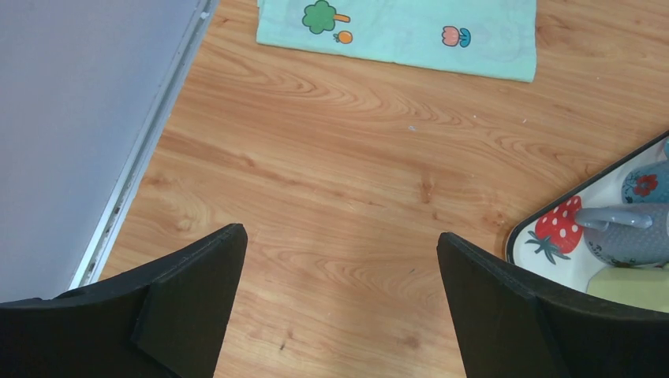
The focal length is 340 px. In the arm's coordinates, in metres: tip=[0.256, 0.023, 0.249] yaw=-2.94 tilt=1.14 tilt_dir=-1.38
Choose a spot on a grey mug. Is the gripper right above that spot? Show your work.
Grey mug: at (626, 231)
Spot straight below the gripper: (331, 265)
Offset right in the image ~ 0.297 m
Offset up in the image ~ 0.036 m
Image right, in the arm's axes = (cos(yaw), sin(yaw)) = (cos(-2.94), sin(-2.94)) = (-0.980, -0.200)
Image up, in the arm's axes = (-sin(yaw), cos(yaw)) = (0.200, -0.980)
Move = offset right * image right + offset up * image up = 0.297 * (-0.980, -0.200) + 0.036 * (0.200, -0.980) = (-0.284, -0.095) m
Goal = tip + move = (0.256, 0.023) + (-0.284, -0.095) = (-0.028, -0.072) m
Distance to move = sqrt((-0.284)**2 + (-0.095)**2) = 0.299 m
Lined up (within 0.02 m)? 0.299 >= 0.02, so no
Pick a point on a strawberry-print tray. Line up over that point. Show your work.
Strawberry-print tray: at (547, 250)
Spot straight below the gripper: (331, 265)
Offset right in the image ~ 0.248 m
Offset up in the image ~ 0.023 m
Image right, in the arm's axes = (cos(yaw), sin(yaw)) = (cos(-2.94), sin(-2.94)) = (-0.980, -0.200)
Image up, in the arm's axes = (-sin(yaw), cos(yaw)) = (0.200, -0.980)
Move = offset right * image right + offset up * image up = 0.248 * (-0.980, -0.200) + 0.023 * (0.200, -0.980) = (-0.238, -0.072) m
Goal = tip + move = (0.256, 0.023) + (-0.238, -0.072) = (0.018, -0.049) m
Distance to move = sqrt((-0.238)**2 + (-0.072)**2) = 0.249 m
Lined up already (within 0.02 m)? 0.249 >= 0.02, so no
